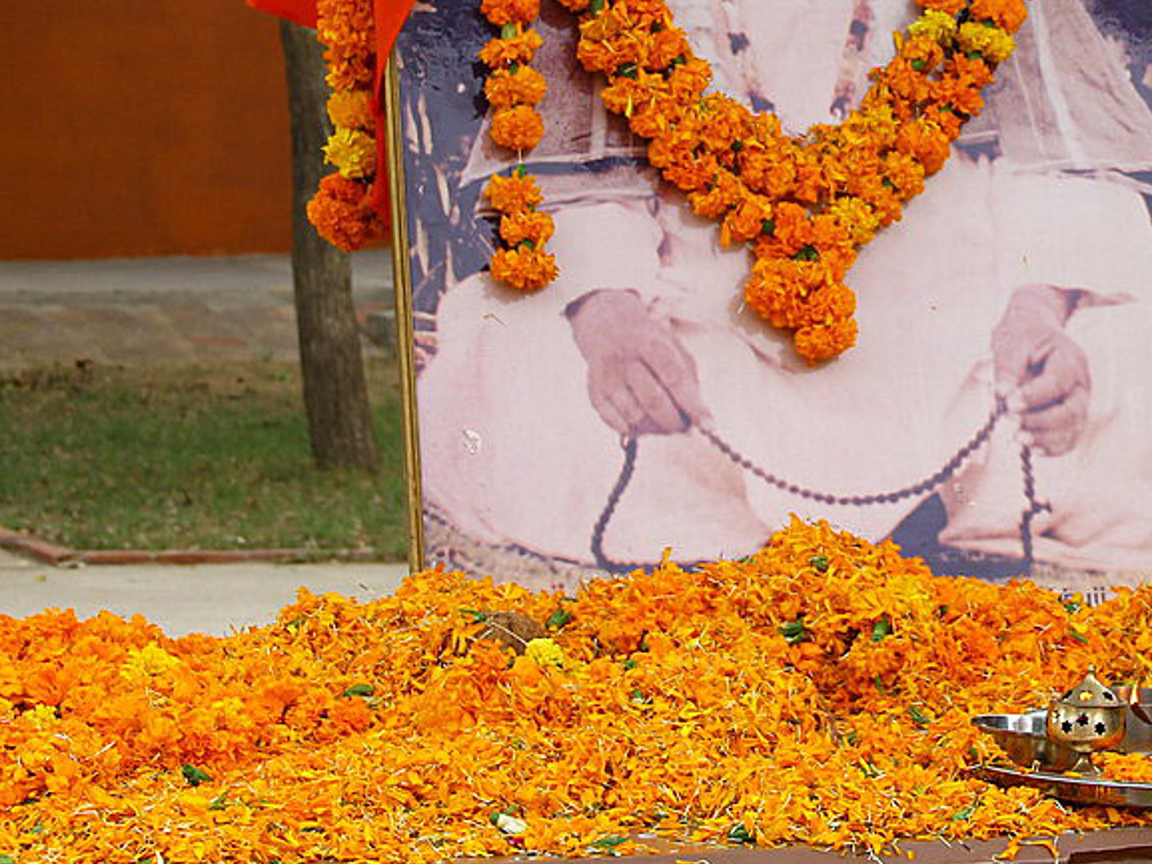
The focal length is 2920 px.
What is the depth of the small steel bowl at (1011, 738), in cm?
309.6
